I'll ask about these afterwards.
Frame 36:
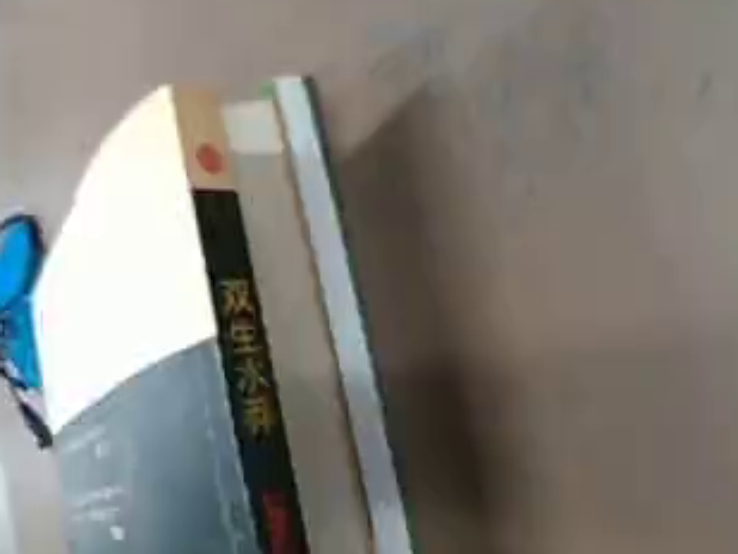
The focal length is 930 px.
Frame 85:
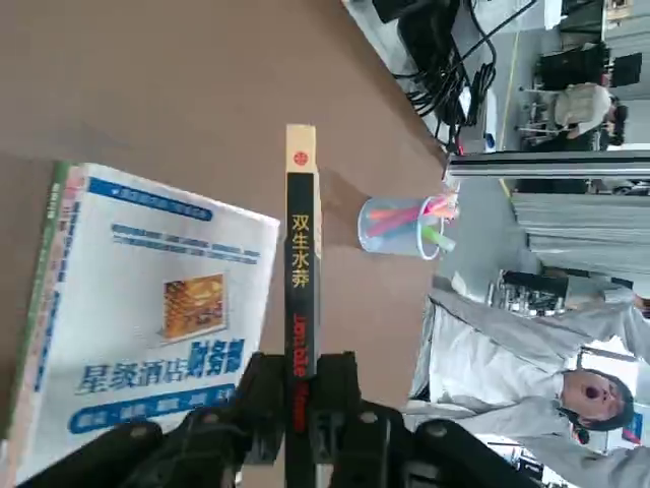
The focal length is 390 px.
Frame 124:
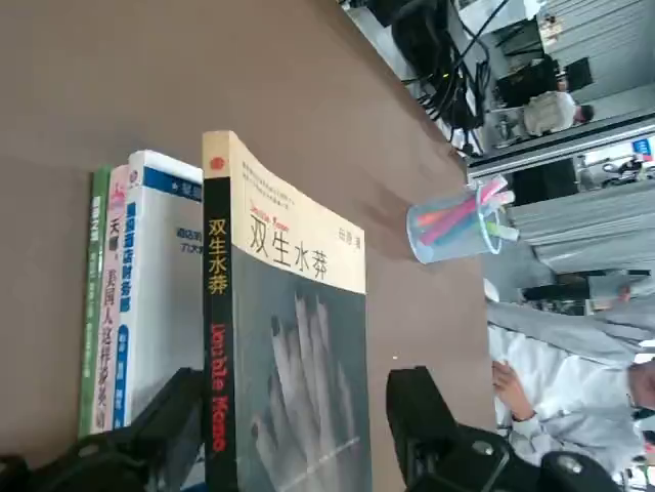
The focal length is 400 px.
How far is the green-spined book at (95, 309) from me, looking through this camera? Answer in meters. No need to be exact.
0.18 m
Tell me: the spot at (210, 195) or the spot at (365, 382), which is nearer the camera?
the spot at (210, 195)
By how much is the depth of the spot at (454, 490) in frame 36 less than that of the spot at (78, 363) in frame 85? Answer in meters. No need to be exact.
0.04 m
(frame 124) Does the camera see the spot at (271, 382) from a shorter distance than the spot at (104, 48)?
yes
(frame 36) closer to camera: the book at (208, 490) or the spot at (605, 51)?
the spot at (605, 51)
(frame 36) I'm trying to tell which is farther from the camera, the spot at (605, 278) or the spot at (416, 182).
the spot at (416, 182)
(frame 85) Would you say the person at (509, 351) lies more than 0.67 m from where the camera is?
yes
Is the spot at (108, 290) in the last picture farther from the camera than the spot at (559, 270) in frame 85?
no
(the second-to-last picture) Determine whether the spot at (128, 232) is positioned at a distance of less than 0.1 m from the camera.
no
